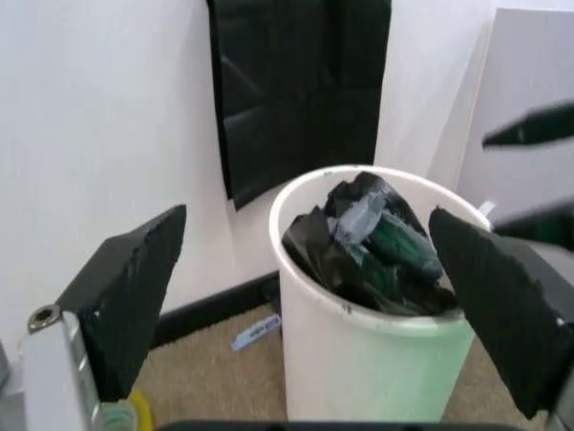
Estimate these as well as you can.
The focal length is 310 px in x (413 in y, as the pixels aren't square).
Seen from the camera, point [315, 111] lies at a depth of 542mm.
Measured from the camera, point [439, 137] is 750mm away.
Out of point [563, 181] and point [351, 10], the one further from the camera is point [563, 181].
The real-world distance between point [426, 393] and point [351, 10] is approximately 419mm.
The z-distance from the camera to point [450, 242] is 110mm.
